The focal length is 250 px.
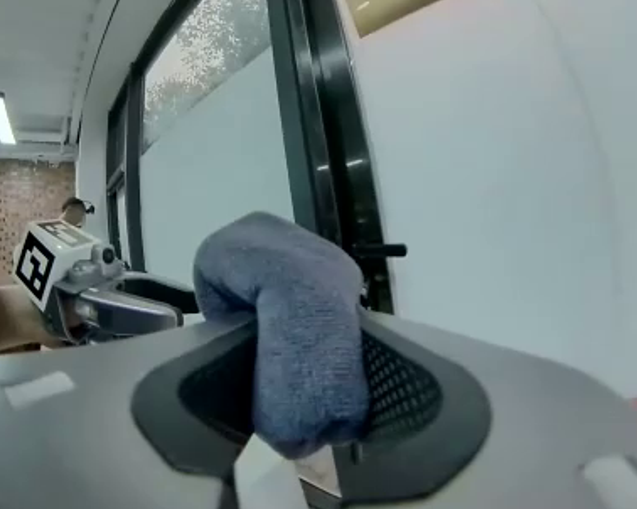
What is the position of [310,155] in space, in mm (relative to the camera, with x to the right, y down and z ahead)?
(-17, -218, 533)

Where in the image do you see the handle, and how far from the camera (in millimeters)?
(390, 251), 457 millimeters

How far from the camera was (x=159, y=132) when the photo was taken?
1.207m

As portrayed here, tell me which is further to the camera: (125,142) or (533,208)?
(125,142)

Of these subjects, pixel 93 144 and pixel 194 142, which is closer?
pixel 194 142

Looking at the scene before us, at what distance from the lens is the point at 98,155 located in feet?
6.576

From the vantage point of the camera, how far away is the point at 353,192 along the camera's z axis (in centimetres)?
52.8

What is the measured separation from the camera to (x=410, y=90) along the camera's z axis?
41.8 centimetres

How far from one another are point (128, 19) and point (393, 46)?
1892 mm

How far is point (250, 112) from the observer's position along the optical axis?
70.9 cm

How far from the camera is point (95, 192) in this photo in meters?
2.033

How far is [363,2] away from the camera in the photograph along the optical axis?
1.292ft

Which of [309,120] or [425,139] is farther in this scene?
[309,120]

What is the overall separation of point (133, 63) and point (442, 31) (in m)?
2.320

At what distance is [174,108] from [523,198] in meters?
1.460

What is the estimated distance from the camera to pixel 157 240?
139.8cm

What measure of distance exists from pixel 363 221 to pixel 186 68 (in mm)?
1181

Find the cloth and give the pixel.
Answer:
(292,331)

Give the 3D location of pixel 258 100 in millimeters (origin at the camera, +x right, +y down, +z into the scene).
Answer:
(-189, -470, 674)
